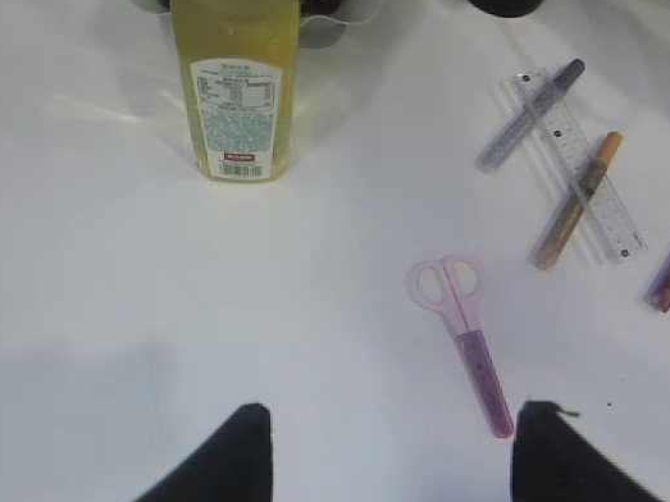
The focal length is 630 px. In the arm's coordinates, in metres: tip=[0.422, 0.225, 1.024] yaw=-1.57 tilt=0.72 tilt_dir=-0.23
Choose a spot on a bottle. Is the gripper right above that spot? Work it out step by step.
Bottle: at (237, 91)
Where the gripper would land: (297, 479)
Offset right in the image: about -0.047 m
Offset up in the image: about 0.187 m
Image right, in the arm's axes = (cos(yaw), sin(yaw)) = (cos(-1.57), sin(-1.57)) = (0.001, -1.000)
Image up, in the arm's axes = (-sin(yaw), cos(yaw)) = (1.000, 0.001)
Move = offset right * image right + offset up * image up = -0.047 * (0.001, -1.000) + 0.187 * (1.000, 0.001) = (0.187, 0.047) m
Goal = tip + move = (0.422, 0.225) + (0.187, 0.047) = (0.609, 0.272) m
Distance to move = sqrt(0.187^2 + 0.047^2) = 0.193 m
Lined up (within 0.02 m)? 0.193 >= 0.02, so no
